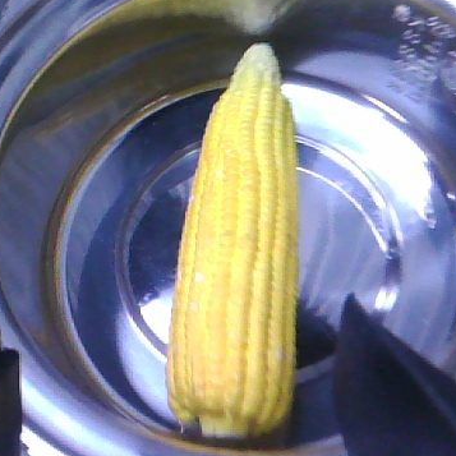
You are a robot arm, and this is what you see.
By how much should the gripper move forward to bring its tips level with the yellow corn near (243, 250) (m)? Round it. 0.11
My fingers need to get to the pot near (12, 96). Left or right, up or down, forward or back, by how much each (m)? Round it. 0.07 to the left, 0.02 up, 0.16 forward
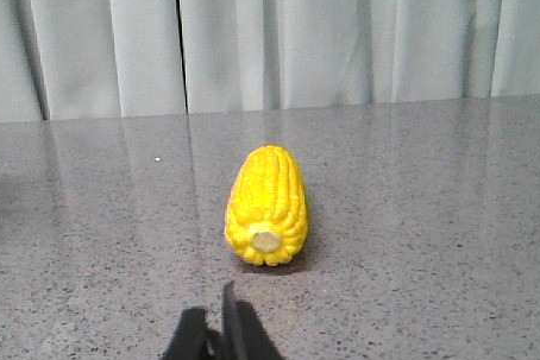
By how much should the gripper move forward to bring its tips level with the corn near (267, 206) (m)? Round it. 0.23
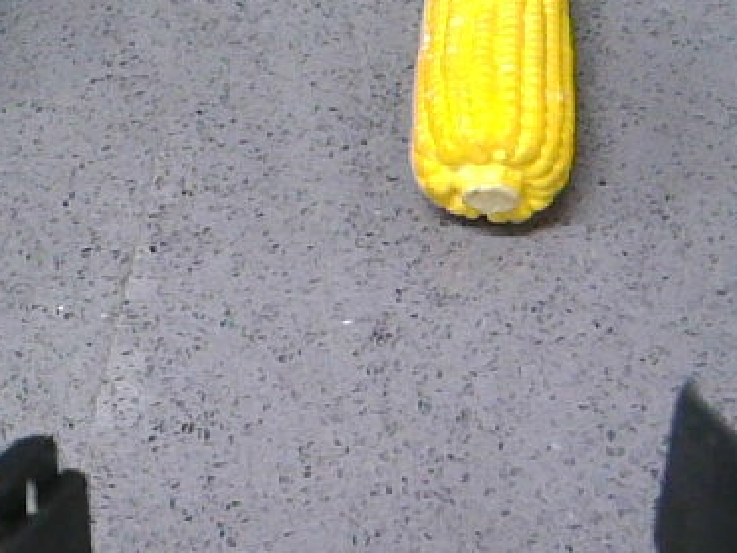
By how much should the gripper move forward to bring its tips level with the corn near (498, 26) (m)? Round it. 0.22
